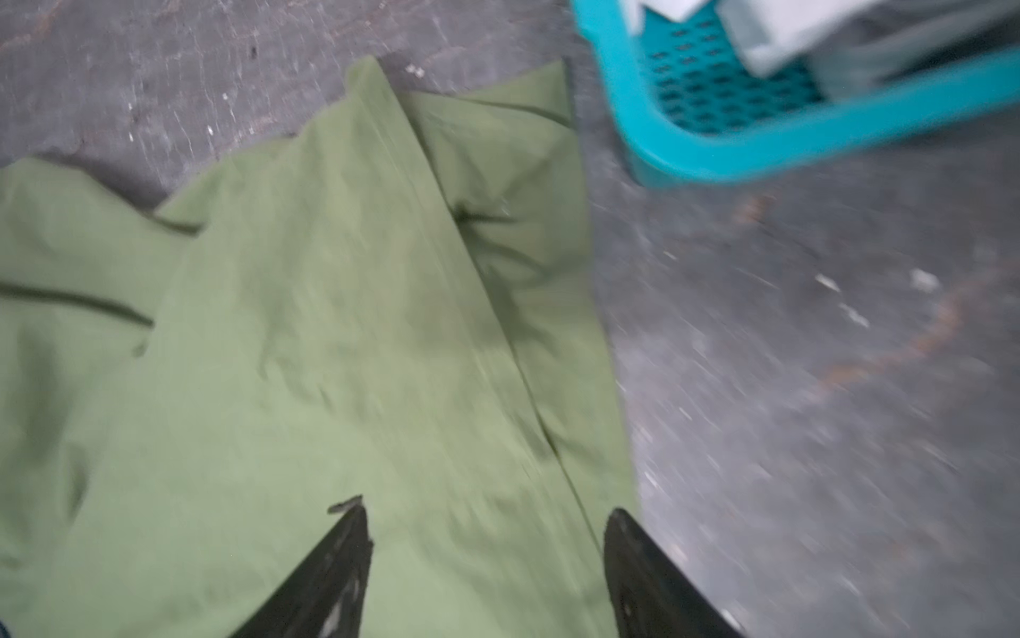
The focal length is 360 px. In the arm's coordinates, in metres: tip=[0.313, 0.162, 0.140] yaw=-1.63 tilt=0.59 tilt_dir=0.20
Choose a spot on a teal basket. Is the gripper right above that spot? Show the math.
Teal basket: pixel (685, 142)
Where the gripper would land: (522, 427)
Gap right in the image ≈ 0.063 m
Gap up in the image ≈ 0.108 m
Image right, in the arm's axes = (cos(yaw), sin(yaw)) = (cos(-1.63), sin(-1.63)) = (-0.059, -0.998)
Image up, in the arm's axes = (-sin(yaw), cos(yaw)) = (0.998, -0.059)
Move = gap right × image right + gap up × image up = 0.063 × (-0.059, -0.998) + 0.108 × (0.998, -0.059) = (0.104, -0.069) m
Goal = tip + move = (0.313, 0.162) + (0.104, -0.069) = (0.417, 0.093) m
Length of the move = √(0.104² + (-0.069)²) = 0.125 m
Lined up (within 0.02 m)? 0.125 ≥ 0.02, so no
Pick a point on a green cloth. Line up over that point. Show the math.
Green cloth: pixel (370, 346)
Where the gripper would land: (522, 427)
Gap right in the image ≈ -0.099 m
Gap up in the image ≈ 0.046 m
Image right, in the arm's axes = (cos(yaw), sin(yaw)) = (cos(-1.63), sin(-1.63)) = (-0.059, -0.998)
Image up, in the arm's axes = (-sin(yaw), cos(yaw)) = (0.998, -0.059)
Move = gap right × image right + gap up × image up = -0.099 × (-0.059, -0.998) + 0.046 × (0.998, -0.059) = (0.052, 0.096) m
Goal = tip + move = (0.313, 0.162) + (0.052, 0.096) = (0.365, 0.258) m
Length of the move = √(0.052² + 0.096²) = 0.109 m
Lined up to begin with (within 0.02 m)? 0.109 ≥ 0.02, so no
